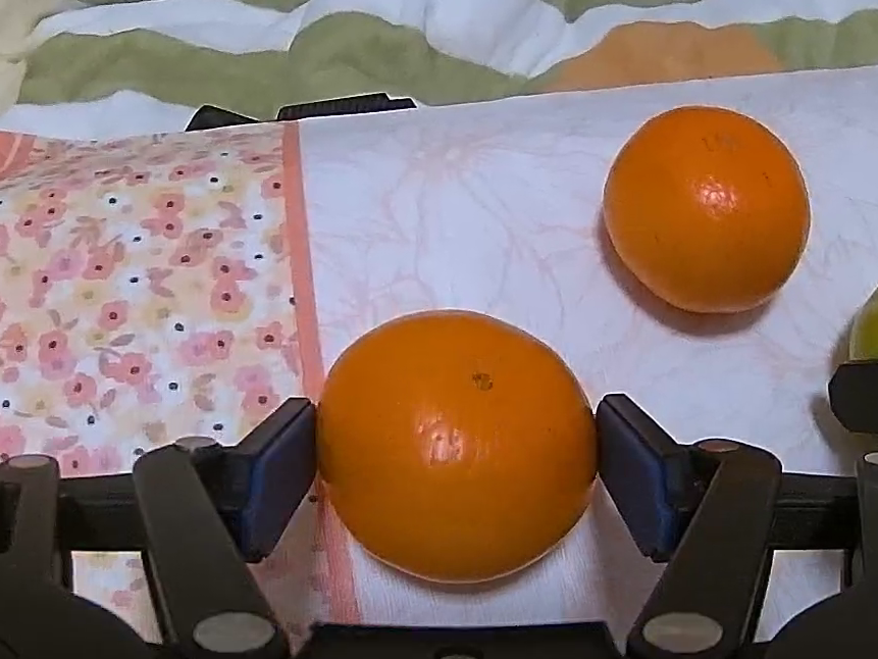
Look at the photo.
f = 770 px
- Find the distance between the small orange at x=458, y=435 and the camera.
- Maybe 5.1 inches.
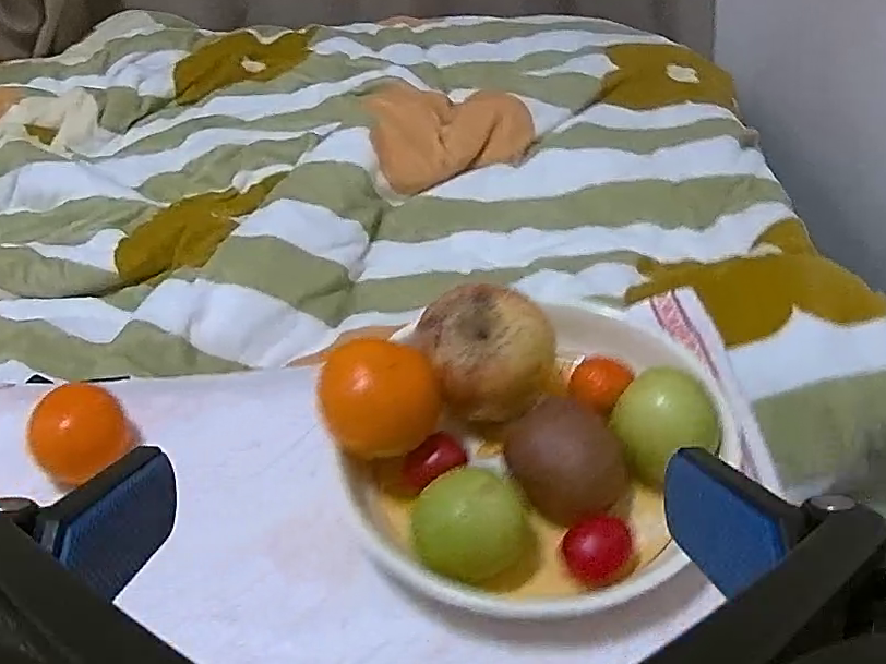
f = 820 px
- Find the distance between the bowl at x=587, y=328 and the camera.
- Maybe 17.8 inches.
